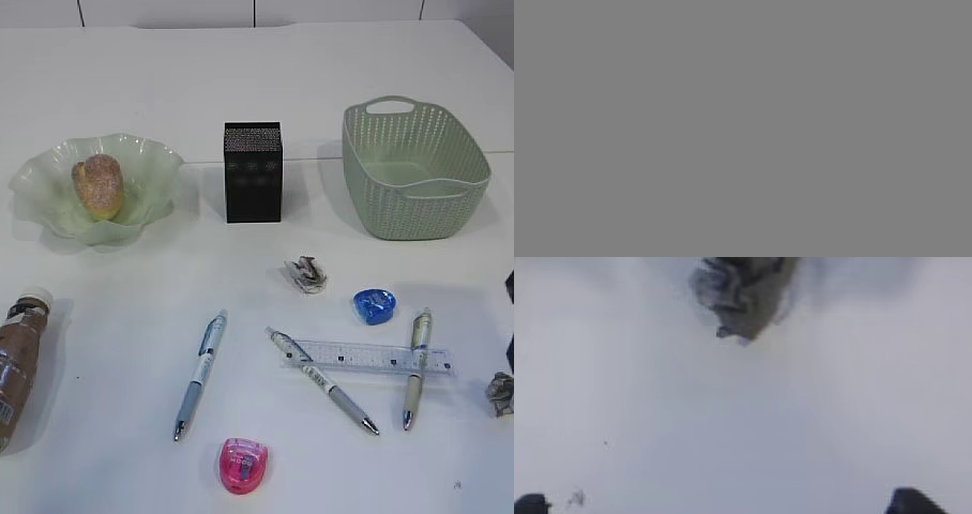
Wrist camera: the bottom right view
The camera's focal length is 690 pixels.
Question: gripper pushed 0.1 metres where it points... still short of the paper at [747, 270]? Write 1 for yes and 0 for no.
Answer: 0

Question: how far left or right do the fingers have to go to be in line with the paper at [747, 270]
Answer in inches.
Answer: 0.4 inches to the right.

